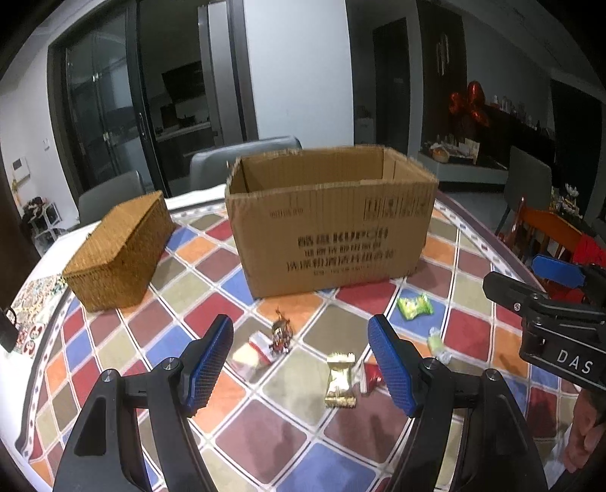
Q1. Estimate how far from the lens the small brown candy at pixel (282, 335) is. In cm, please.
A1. 24 centimetres

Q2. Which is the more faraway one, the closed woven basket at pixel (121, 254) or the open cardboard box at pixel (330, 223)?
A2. The closed woven basket

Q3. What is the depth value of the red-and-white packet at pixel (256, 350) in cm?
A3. 23 centimetres

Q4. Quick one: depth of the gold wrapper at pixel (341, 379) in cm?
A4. 20 centimetres

